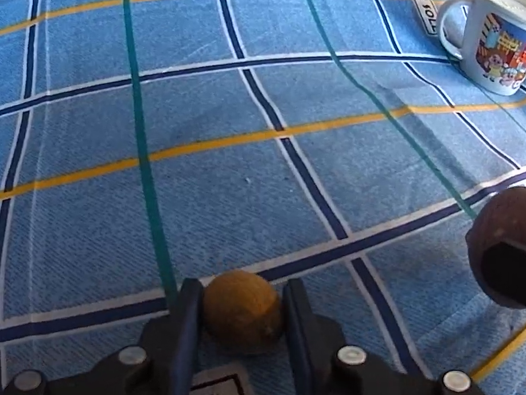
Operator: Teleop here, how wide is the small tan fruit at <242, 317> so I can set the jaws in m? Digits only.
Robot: 0.025
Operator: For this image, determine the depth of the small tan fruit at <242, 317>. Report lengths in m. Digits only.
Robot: 0.101
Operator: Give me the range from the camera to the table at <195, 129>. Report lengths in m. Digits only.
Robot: 0.193
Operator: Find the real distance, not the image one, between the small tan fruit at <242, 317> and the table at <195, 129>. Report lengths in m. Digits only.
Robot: 0.122
